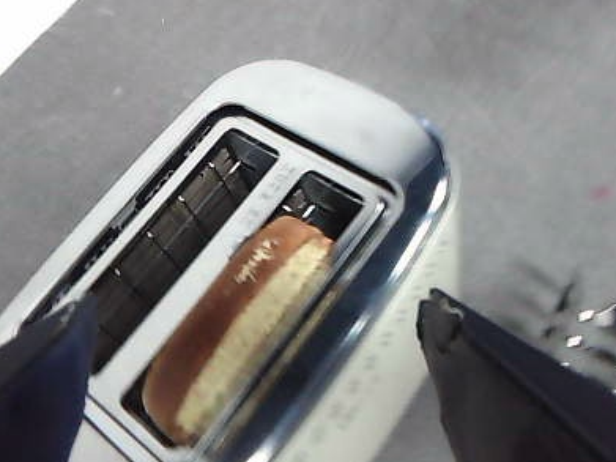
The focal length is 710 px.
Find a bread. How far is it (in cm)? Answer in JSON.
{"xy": [216, 344], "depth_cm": 31.4}
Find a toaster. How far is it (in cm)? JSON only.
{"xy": [415, 145], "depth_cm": 35.0}
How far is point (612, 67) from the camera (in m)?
0.55
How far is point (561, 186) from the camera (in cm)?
51.1
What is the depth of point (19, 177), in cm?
63.7
